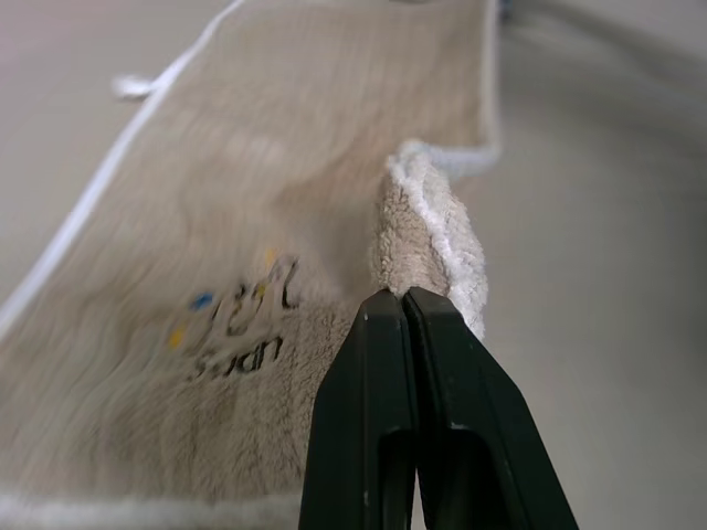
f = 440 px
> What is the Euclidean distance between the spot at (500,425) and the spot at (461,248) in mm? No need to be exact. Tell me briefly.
Approximately 62 millimeters.
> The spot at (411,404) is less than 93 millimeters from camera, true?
Yes
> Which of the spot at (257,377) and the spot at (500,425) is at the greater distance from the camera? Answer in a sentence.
The spot at (257,377) is deeper.
